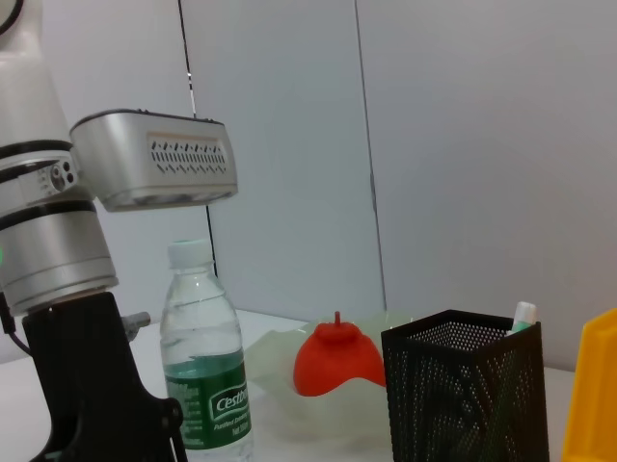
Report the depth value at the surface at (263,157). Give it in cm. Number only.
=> 88
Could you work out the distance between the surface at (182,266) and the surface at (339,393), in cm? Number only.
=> 16
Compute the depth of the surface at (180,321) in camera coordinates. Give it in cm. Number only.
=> 42
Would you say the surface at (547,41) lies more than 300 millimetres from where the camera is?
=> yes
